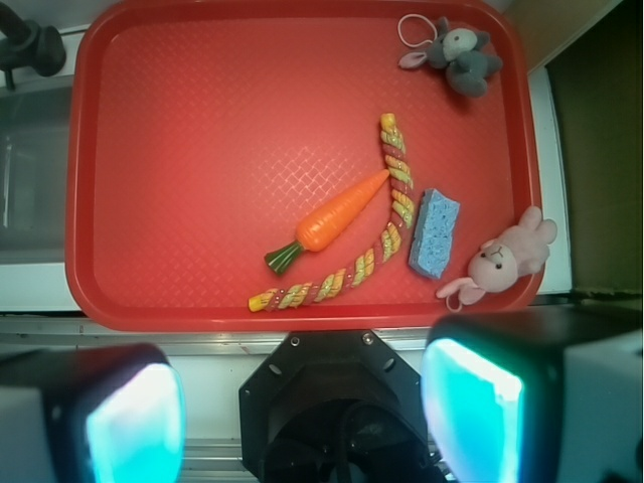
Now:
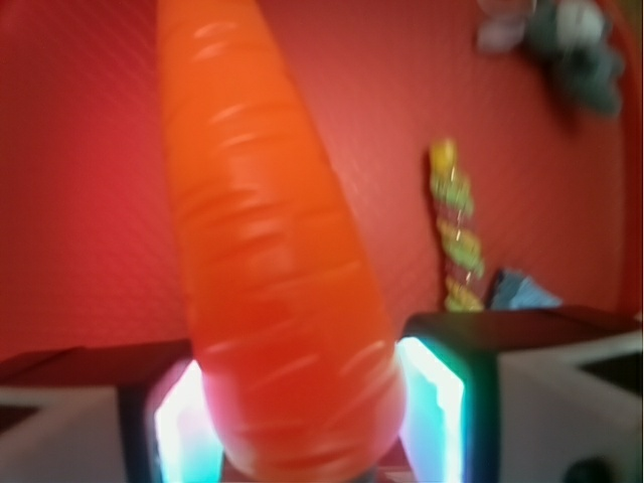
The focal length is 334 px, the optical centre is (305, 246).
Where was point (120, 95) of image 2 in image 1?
[199, 99]
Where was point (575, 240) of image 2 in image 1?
[472, 171]
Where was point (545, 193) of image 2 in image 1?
[449, 144]
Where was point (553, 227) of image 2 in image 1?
[457, 163]
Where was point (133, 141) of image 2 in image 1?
[207, 125]
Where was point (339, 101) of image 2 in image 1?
[325, 98]
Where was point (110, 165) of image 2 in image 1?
[194, 139]
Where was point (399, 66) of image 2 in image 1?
[357, 79]
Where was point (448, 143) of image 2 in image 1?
[389, 114]
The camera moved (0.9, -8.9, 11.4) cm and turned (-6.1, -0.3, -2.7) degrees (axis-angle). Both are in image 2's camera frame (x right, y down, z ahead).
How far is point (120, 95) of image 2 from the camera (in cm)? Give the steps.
Match in image 1: (199, 99)
Lens distortion: too large to triangulate
Depth by eye: about 16.5 cm
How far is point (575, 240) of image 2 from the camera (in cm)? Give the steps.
Match in image 1: (472, 171)
Lens distortion: too large to triangulate
Depth by eye: about 17.1 cm
